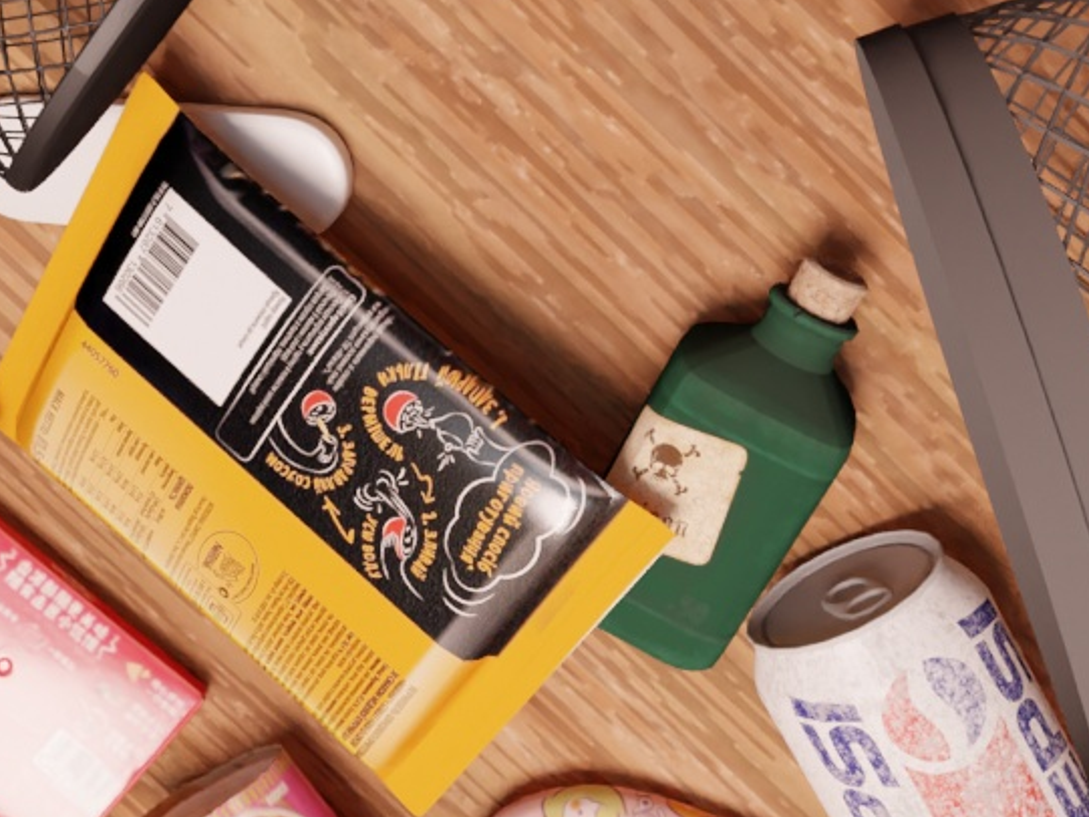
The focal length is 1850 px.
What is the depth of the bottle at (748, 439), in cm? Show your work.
Opposite edges: (839, 274), (625, 643)
Physical size ≈ 13.5 cm
Size in pixels = √((839 - 625)² + (643 - 274)²) = 427 px
Distance = focal length · physical size / size in pixels = 1850 · 13.5 / 427 = 58.5 cm
